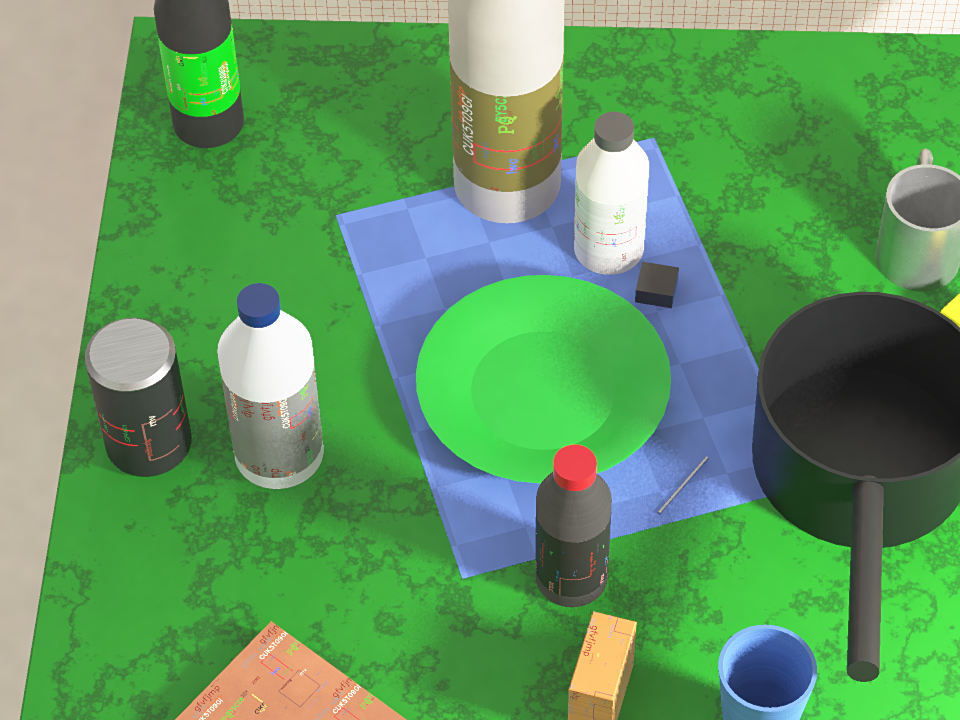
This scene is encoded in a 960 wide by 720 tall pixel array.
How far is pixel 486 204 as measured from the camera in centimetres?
207.8

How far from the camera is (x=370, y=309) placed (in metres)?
2.04

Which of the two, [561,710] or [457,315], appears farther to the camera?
[457,315]

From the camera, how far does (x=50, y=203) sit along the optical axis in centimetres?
310.8

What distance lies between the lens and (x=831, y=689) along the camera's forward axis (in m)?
1.84

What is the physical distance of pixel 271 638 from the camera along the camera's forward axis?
1854 mm

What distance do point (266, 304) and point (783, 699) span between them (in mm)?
457

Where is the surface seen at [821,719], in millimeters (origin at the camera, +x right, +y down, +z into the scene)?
(242, 255, 1827)

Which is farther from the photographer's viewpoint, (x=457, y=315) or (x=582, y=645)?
(x=457, y=315)

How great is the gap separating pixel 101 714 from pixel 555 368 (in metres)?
0.44

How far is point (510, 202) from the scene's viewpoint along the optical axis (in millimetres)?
2071

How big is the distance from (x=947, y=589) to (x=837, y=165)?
0.41 metres

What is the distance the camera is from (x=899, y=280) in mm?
2044

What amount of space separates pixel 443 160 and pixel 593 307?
0.670 ft

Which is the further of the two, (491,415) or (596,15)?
(596,15)

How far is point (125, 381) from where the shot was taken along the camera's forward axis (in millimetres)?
1856

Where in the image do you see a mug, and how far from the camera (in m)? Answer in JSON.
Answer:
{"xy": [921, 227], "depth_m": 1.987}

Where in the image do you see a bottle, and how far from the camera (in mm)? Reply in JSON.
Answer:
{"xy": [270, 392], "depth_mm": 1843}

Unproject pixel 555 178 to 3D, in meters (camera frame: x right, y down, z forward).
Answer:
(0.061, -0.147, 2.083)
